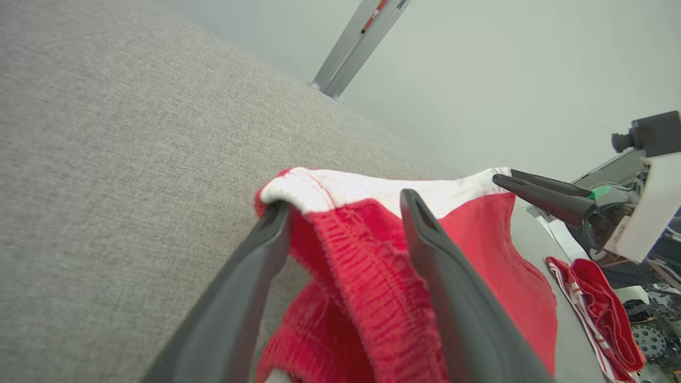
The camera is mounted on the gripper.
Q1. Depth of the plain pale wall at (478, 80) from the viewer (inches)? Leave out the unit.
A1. 24.9

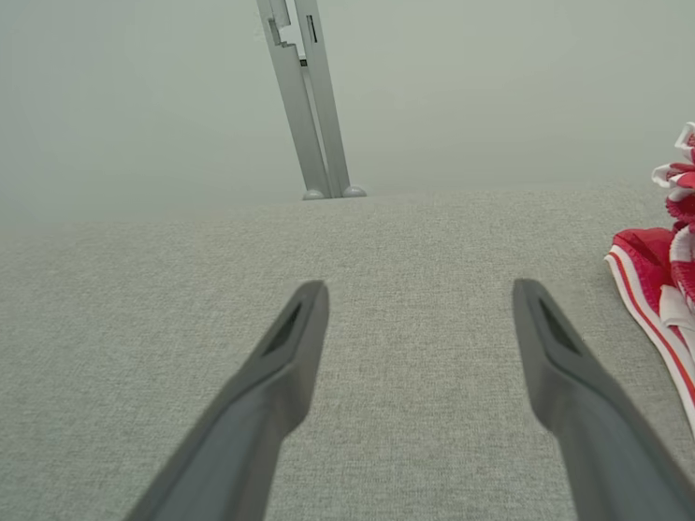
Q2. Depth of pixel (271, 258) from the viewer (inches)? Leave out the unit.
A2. 14.8

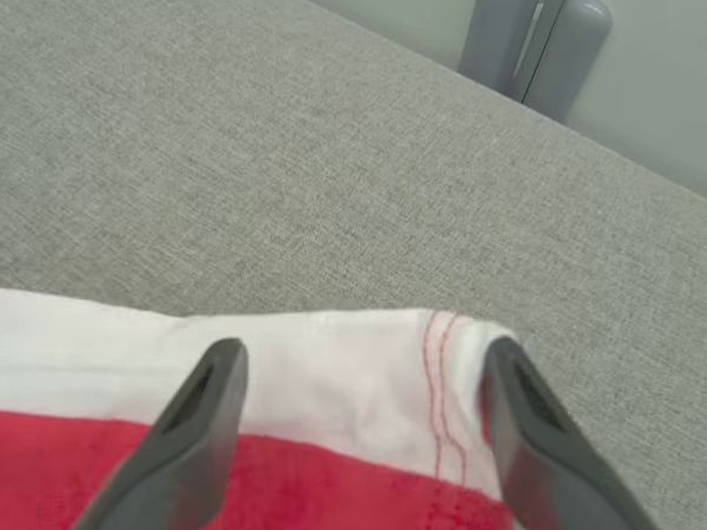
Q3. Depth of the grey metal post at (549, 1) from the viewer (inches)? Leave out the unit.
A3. 19.0

